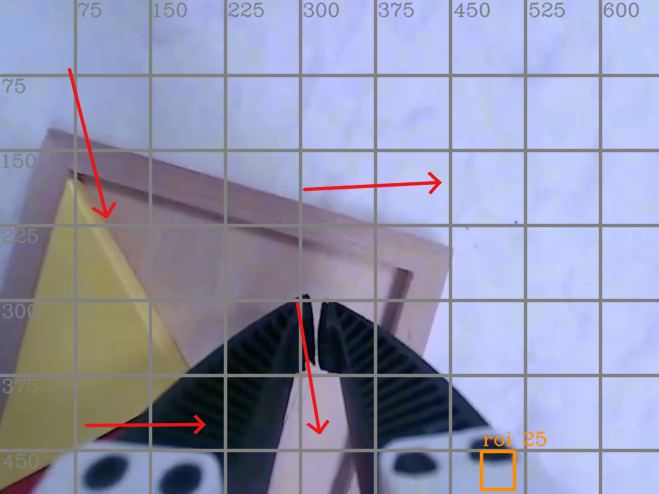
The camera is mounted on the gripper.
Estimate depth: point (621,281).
approx. 0.148 m

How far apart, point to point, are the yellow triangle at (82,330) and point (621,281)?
approx. 0.166 m

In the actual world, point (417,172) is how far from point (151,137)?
approx. 0.081 m

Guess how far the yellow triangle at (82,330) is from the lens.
approx. 0.138 m

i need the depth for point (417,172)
approx. 0.143 m

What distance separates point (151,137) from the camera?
approx. 0.139 m

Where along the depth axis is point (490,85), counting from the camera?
approx. 0.142 m

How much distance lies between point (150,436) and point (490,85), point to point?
approx. 0.129 m

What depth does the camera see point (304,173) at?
approx. 0.142 m

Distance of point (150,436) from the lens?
approx. 0.080 m

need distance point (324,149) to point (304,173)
approx. 0.010 m

